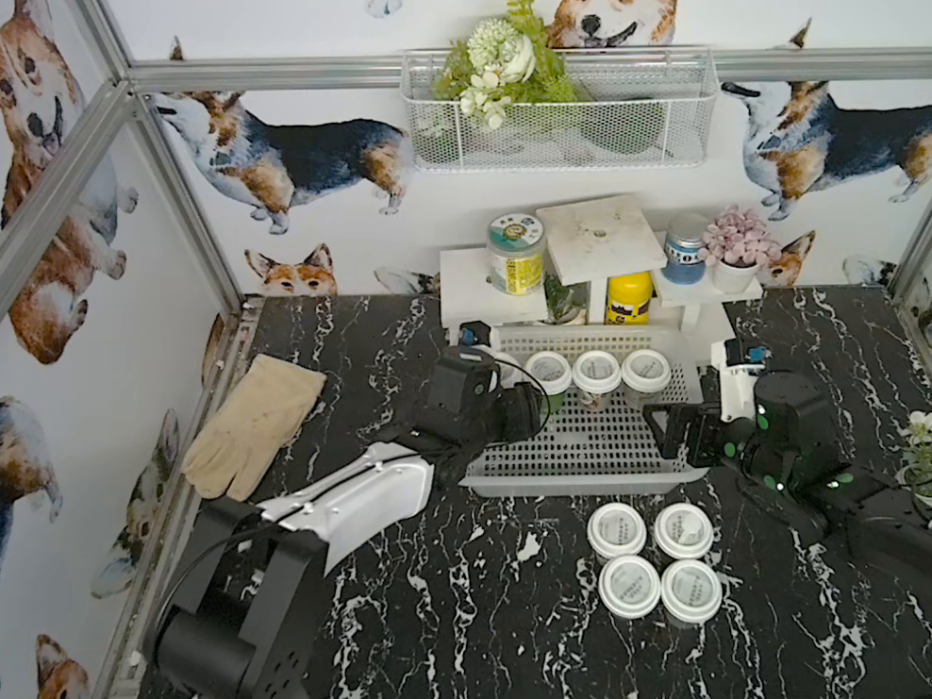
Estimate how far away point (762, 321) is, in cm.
120.1
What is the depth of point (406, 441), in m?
0.68
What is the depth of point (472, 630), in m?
0.87
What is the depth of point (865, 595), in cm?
89.8
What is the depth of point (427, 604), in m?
0.89
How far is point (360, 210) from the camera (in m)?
1.14
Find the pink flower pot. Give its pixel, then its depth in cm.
(736, 245), 94.2 cm
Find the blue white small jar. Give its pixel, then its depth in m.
(685, 265), 1.000 m
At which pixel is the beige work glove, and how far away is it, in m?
(269, 408), 1.085 m
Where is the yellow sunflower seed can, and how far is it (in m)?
(518, 239), 0.967 m
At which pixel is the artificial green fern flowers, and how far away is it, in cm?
(514, 59), 78.2 cm
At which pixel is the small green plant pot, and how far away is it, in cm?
(566, 302), 111.9 cm
